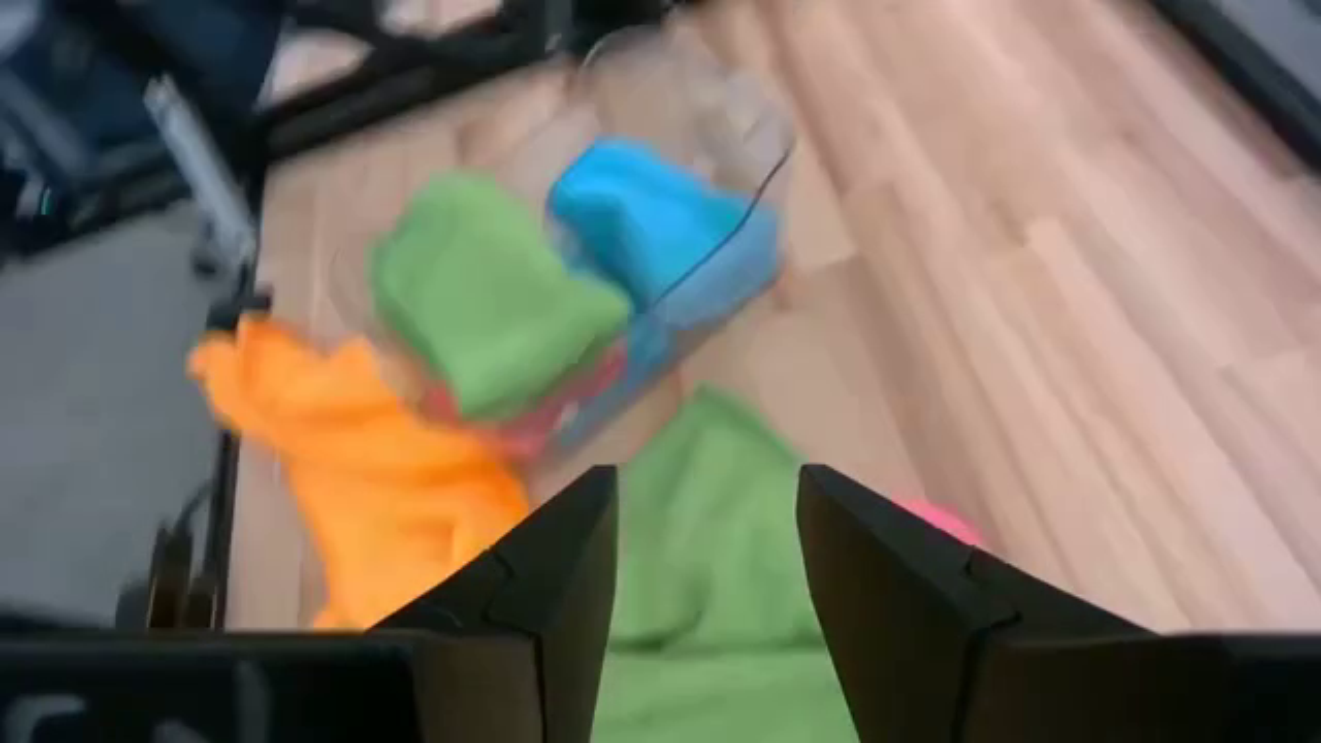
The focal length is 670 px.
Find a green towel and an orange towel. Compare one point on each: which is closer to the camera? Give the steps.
Green towel: pixel (484, 302), depth ≈ 36.9 cm
Orange towel: pixel (409, 496), depth ≈ 42.6 cm
Comparison: 36.9 < 42.6
Closer to the camera: green towel
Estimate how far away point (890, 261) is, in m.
0.43
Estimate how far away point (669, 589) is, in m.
0.34
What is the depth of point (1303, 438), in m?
0.33
